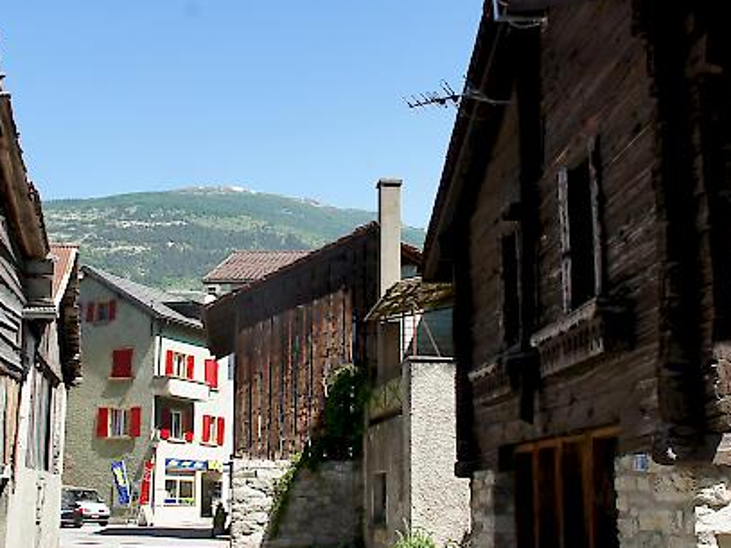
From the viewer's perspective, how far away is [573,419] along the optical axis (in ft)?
30.4

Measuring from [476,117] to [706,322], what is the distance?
5.71 metres

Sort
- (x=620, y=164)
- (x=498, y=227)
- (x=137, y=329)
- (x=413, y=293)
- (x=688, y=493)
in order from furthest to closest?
(x=137, y=329)
(x=413, y=293)
(x=498, y=227)
(x=620, y=164)
(x=688, y=493)

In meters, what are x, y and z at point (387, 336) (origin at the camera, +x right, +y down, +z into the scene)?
(0.42, 1.23, 20.71)

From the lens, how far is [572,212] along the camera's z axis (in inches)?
379

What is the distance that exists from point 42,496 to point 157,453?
22.5 meters

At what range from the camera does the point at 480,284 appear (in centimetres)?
1286

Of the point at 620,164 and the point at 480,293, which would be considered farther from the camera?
the point at 480,293

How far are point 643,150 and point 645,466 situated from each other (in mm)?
2261

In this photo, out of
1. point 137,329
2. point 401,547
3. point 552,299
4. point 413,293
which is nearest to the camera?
point 552,299

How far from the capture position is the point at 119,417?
4493cm

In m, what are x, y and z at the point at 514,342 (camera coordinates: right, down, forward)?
(1.57, 0.72, 11.15)

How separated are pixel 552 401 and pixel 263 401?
13142 millimetres

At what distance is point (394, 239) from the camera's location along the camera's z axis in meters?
21.2

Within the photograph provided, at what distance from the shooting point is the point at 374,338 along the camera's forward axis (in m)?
21.5

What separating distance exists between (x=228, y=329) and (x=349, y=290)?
4.88 metres

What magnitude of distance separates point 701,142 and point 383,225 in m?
14.4

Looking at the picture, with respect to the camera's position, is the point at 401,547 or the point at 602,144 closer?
the point at 602,144

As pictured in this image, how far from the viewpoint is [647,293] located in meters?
7.58

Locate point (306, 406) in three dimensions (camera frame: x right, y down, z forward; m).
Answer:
(-1.23, 2.76, 21.79)

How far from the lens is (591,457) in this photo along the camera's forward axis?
366 inches

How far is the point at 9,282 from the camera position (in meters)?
16.6

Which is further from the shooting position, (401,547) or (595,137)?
(401,547)
